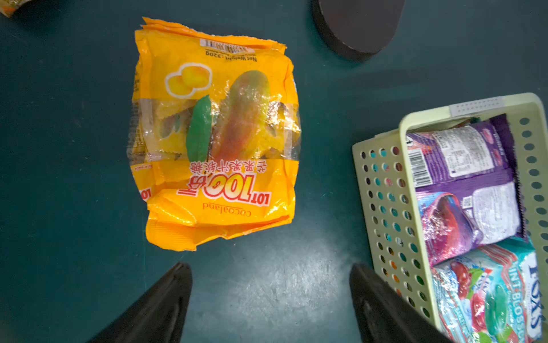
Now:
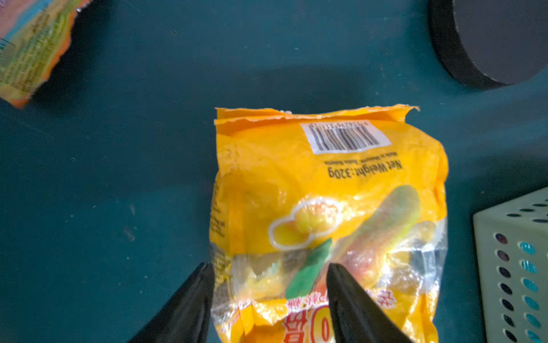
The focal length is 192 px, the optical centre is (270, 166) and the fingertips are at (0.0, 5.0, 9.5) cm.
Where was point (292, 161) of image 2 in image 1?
[184, 44]
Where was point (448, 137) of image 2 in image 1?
[330, 89]
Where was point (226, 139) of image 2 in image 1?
[146, 30]
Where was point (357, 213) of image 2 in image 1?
[224, 80]
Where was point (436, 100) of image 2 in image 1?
[320, 62]
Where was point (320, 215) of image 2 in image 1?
[198, 73]
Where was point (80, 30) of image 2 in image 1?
out of view
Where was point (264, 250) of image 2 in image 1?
[163, 96]
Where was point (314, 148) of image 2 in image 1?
[201, 43]
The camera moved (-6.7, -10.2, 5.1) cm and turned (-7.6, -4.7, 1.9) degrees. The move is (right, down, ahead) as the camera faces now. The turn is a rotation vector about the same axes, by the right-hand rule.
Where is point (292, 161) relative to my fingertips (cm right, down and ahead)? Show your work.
Match in image 1: (184, 44)
Lens distortion: small, but non-square pixels can throw off triangulation
Estimated depth ≈ 8.6 cm
Right of the camera = (x − centre x) × depth ÷ focal length = (292 − 270) × 8.6 ÷ 192 = 1.0 cm
Down from the camera = (y − centre y) × depth ÷ focal length = (161 − 166) × 8.6 ÷ 192 = -0.2 cm
Offset = (right, down, depth) − fingertips = (1.0, -0.2, 8.6) − (0.0, 5.0, 9.5) = (1.0, -5.2, -0.9) cm
Between the fingers? no
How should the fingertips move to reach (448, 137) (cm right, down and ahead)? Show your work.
Match in image 1: (330, 89)
Lens distortion: small
With the camera's turn undone = (330, 89) rotated by (7.6, 4.7, -1.9) degrees = (349, 52)
Shift in x = 349 − 448 = -99 px
Pixels from centre = 349 − 270 = 79 px
Depth = (focal length × move right − pixels from centre × move ahead) ÷ shift = (192 × (-6.7) − 79 × 5.1) ÷ (-99) = (-1286.4 − 402.9) ÷ (-99) = -1689.3 ÷ (-99) = 17.1 cm
Right of the camera ≈ 15.9 cm
Down from the camera ≈ -2.4 cm
Offset = (right, down, depth) − fingertips = (15.9, -2.4, 17.1) − (0.0, 5.0, 9.5) = (15.9, -7.4, 7.6) cm
Between the fingers? no
